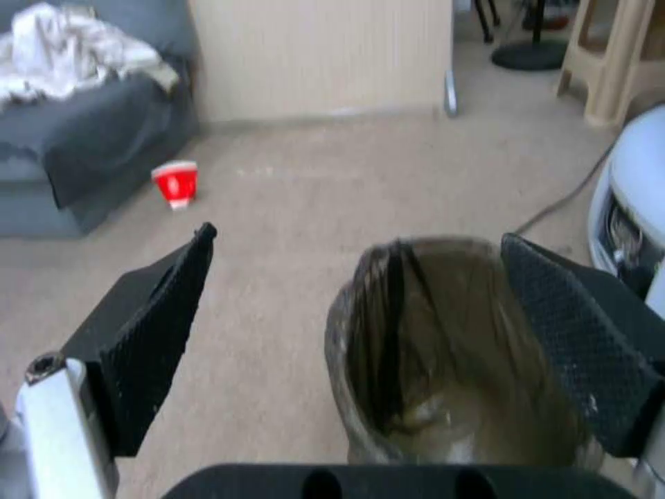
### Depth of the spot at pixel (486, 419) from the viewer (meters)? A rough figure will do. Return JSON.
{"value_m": 0.45}

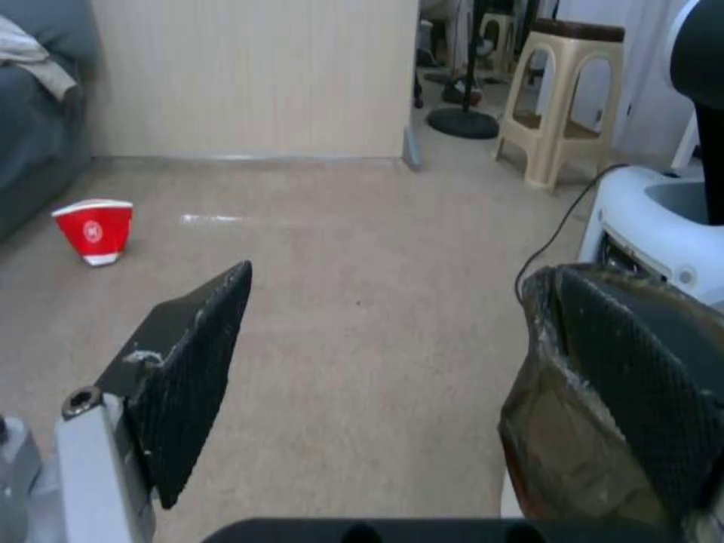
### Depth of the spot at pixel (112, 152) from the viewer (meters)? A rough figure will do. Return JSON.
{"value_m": 1.32}

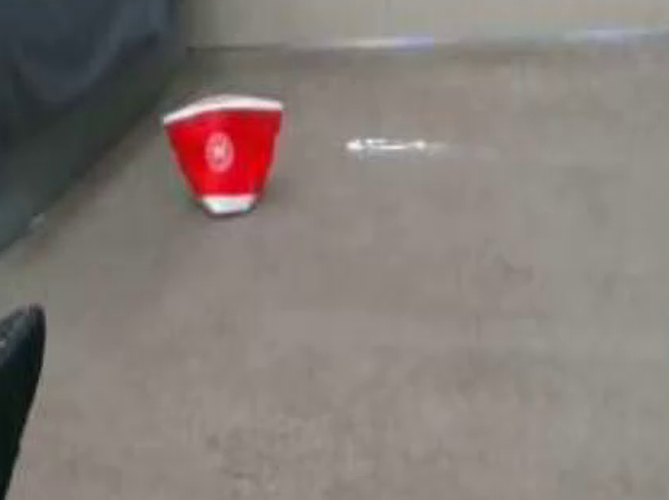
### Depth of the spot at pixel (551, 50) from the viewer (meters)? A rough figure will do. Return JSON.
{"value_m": 1.44}

